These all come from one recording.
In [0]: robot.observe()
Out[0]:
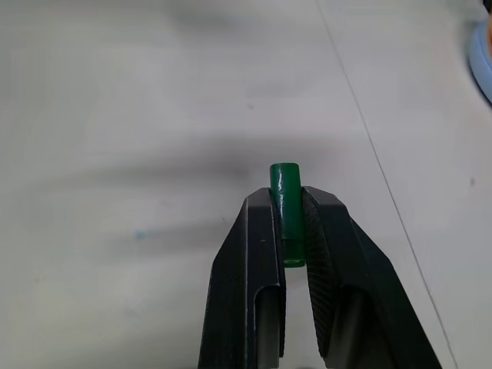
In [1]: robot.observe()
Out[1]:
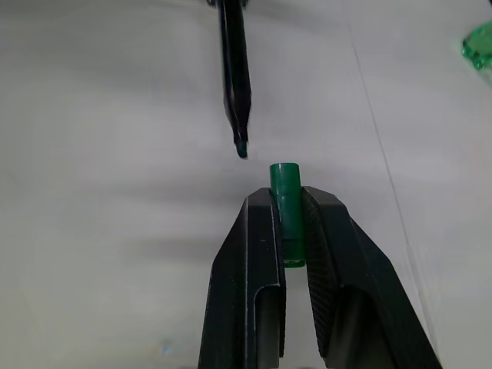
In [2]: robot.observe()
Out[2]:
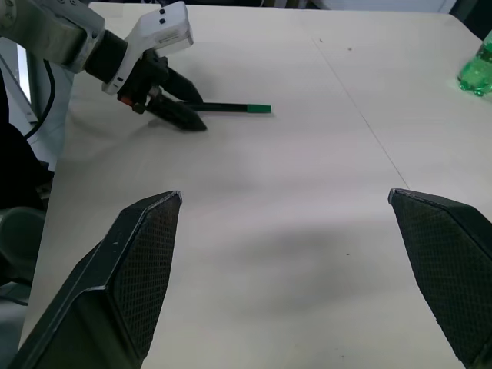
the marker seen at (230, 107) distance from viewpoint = 394 mm
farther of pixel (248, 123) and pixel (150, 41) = pixel (248, 123)
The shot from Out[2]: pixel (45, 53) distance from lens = 267 mm
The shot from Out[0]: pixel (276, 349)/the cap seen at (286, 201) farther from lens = the cap seen at (286, 201)
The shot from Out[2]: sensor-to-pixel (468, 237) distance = 67 mm
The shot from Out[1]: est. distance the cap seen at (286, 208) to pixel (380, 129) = 244 mm
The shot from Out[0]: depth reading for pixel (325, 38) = 297 mm
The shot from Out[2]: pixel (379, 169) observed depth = 373 mm
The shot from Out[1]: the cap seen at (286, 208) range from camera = 94 mm
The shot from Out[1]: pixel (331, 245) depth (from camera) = 65 mm
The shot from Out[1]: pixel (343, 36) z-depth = 326 mm
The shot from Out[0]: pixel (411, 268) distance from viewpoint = 215 mm
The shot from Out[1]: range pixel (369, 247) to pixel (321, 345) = 26 mm
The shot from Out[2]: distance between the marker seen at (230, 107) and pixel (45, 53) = 205 mm
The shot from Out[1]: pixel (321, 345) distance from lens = 70 mm
